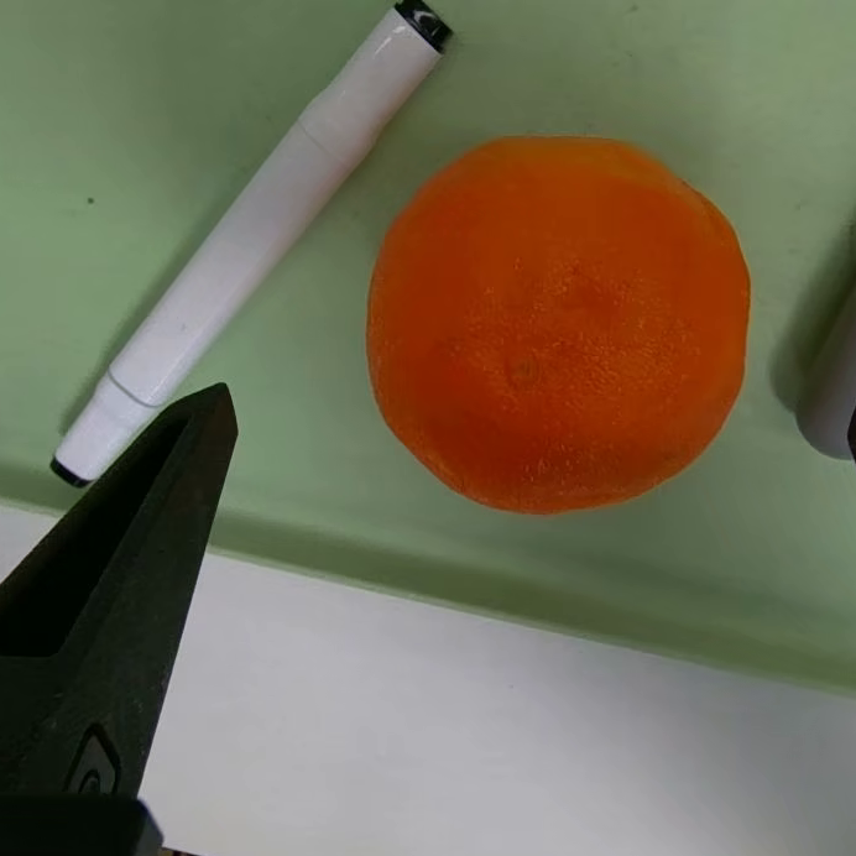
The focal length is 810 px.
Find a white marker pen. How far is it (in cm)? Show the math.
Pixel: (329, 140)
Edges: (219, 222), (274, 265)
Size in the image = sqrt((274 - 219)**2 + (265 - 222)**2) = 70 px
Real size ~ 1.6 cm
Depth = focal length * real size / size in the image = 810 * 1.6 / 70 = 18.5 cm
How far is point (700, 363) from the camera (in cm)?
13.1
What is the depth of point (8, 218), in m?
0.206
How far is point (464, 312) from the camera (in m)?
0.128
